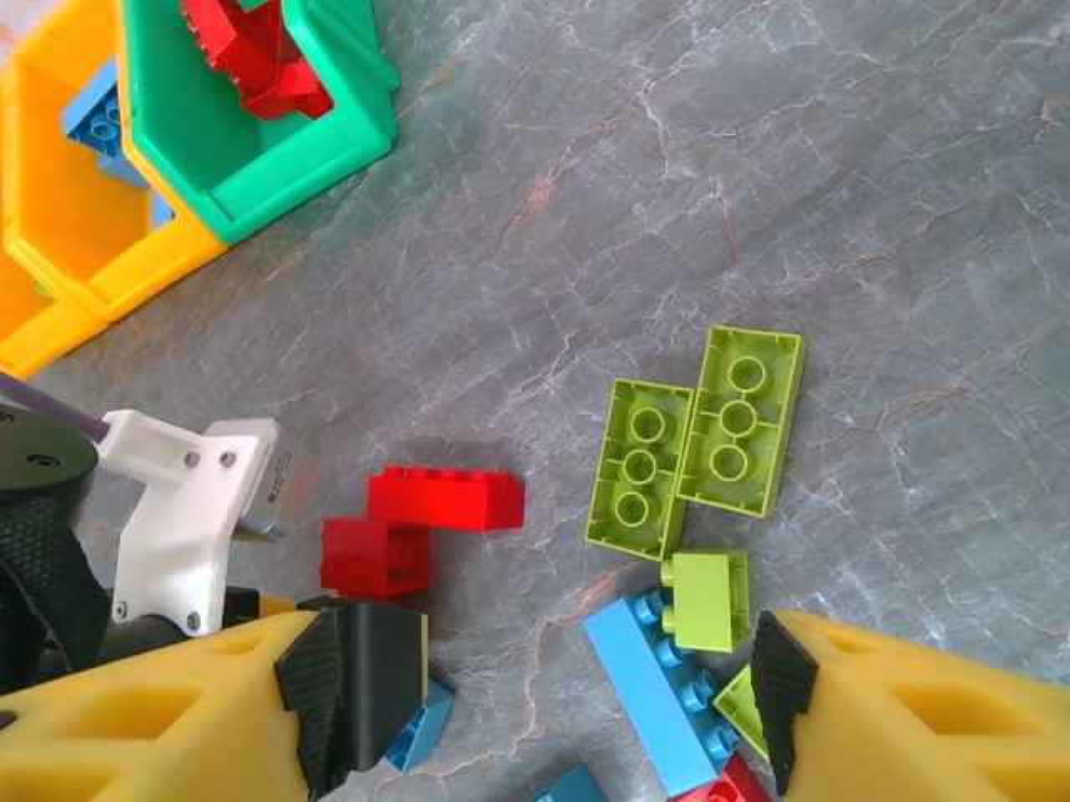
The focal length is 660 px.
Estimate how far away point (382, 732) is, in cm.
23.6
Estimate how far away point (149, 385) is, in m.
0.44
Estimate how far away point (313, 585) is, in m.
0.34
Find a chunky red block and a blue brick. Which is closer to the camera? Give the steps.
Chunky red block: at (452, 500), depth ≈ 27.0 cm
Blue brick: at (662, 685), depth ≈ 22.1 cm
Compare the depths: 22.1 < 27.0
Answer: blue brick
